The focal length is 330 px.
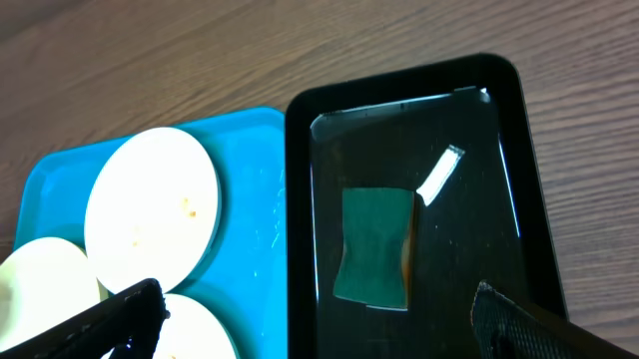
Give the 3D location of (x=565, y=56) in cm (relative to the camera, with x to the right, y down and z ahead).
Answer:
(20.2, -9.9, 26.0)

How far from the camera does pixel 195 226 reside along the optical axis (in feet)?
1.121

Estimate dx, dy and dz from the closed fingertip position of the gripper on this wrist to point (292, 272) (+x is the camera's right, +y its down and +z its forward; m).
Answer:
(-0.020, 0.043, 0.172)

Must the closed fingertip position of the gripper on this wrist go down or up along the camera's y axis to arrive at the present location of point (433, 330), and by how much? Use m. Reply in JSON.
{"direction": "down", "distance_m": 0.083}

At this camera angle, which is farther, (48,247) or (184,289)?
(48,247)

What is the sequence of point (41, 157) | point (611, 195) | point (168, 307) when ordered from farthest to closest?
point (41, 157) → point (168, 307) → point (611, 195)

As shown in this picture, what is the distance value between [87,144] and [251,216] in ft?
0.965

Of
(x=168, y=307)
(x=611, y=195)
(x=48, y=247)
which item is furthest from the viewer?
(x=48, y=247)

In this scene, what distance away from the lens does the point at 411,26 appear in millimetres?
314

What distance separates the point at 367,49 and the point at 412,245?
197 millimetres

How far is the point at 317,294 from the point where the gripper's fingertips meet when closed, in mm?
202

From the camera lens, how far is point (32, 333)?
391mm

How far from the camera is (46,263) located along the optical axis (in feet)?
1.317

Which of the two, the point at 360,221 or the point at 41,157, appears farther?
the point at 41,157

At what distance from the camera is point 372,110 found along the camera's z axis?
0.305m

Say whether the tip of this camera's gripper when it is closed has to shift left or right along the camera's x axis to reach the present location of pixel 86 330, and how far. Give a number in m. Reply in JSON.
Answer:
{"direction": "left", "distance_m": 0.047}

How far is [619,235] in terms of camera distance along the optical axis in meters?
0.223

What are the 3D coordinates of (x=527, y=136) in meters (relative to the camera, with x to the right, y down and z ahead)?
(0.148, -0.030, 0.225)

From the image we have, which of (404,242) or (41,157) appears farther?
(41,157)

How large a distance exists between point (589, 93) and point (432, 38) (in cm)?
13.4

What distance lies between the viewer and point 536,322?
0.224ft

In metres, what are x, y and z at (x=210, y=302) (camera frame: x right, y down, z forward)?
(-0.106, 0.125, 0.322)

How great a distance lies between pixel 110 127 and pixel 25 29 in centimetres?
34.3

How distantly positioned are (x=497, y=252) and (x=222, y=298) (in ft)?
0.821

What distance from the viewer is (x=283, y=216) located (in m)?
0.316

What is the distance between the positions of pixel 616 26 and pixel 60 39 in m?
0.727

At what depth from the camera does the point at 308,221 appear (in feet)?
0.974
